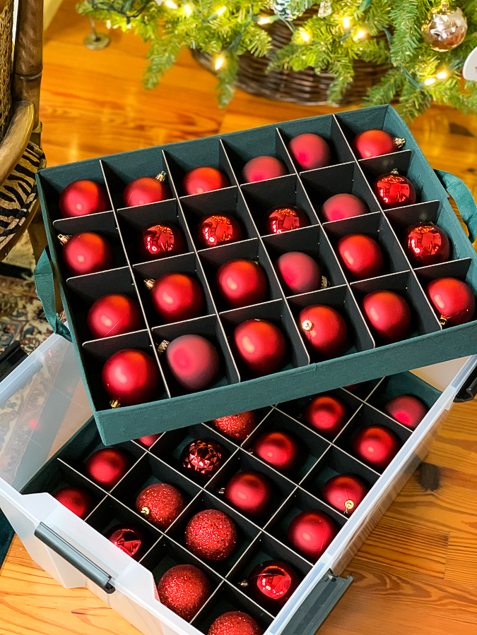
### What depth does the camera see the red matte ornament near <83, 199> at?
Roughly 1.3 meters.

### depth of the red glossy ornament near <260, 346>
Its depth is about 1.2 meters.

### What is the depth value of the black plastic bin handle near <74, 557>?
Depth: 1.2 meters.

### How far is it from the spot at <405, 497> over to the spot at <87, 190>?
~0.6 meters

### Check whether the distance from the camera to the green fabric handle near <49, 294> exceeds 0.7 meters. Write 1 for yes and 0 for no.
1

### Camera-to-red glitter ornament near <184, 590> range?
1.2 meters.

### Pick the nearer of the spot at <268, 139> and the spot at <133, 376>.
Looks like the spot at <133, 376>.

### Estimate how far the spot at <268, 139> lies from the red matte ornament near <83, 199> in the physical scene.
Estimated: 0.3 meters.

